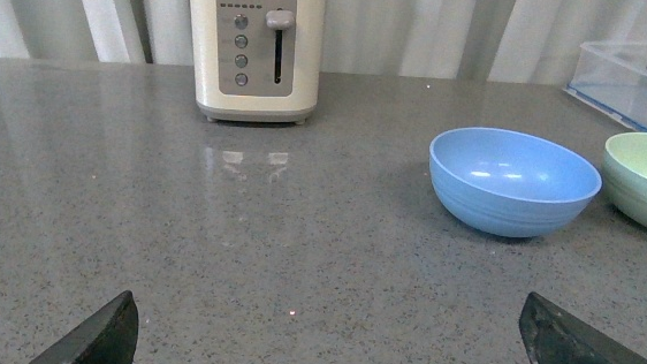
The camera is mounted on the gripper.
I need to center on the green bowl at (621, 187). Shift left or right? right
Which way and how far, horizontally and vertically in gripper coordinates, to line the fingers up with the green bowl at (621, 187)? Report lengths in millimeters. right: 296; down: 115
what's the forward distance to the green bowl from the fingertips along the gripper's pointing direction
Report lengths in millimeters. 286
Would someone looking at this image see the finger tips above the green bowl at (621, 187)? no
